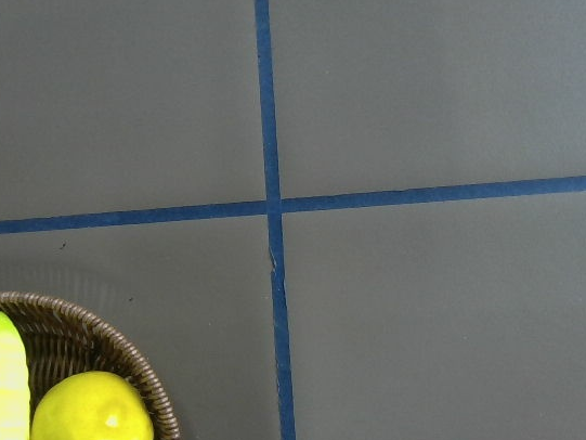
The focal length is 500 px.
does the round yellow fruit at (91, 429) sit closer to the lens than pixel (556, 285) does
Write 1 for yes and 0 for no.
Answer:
1
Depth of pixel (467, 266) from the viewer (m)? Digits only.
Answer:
0.343
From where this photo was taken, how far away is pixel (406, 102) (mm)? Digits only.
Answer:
350
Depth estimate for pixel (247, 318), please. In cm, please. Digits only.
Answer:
35.2
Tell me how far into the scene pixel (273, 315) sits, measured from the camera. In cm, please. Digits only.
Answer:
35.1
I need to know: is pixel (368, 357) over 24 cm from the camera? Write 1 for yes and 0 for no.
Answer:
1
